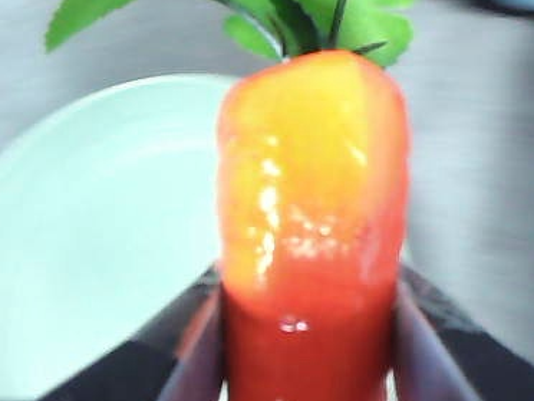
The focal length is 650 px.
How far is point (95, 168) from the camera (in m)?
0.313
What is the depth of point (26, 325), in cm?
29.2
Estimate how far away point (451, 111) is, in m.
0.281
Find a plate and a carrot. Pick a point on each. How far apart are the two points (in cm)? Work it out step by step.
Plate: pixel (83, 230), depth ≈ 30.2 cm
Carrot: pixel (313, 128), depth ≈ 11.0 cm
Gap in the image plane ≈ 11.3 cm
Depth gap = 30.2 - 11.0 = 19.2 cm
Total distance = √(gap in the image plane² + depth gap²) = √(11.3² + 19.2²) = 22.3 cm
